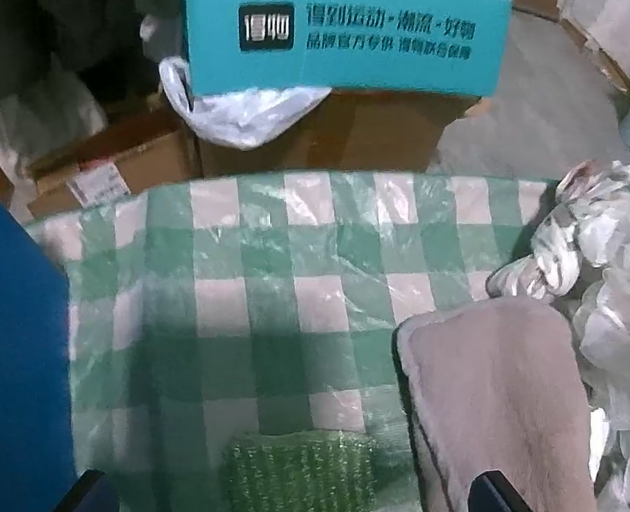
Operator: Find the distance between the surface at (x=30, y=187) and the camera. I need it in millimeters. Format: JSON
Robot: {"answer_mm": 606}
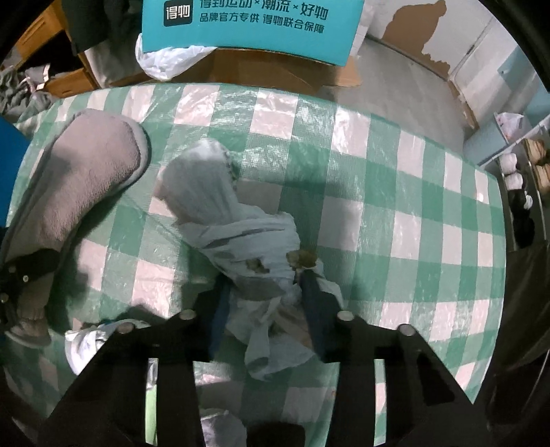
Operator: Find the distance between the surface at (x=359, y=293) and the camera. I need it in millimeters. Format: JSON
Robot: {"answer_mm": 132}
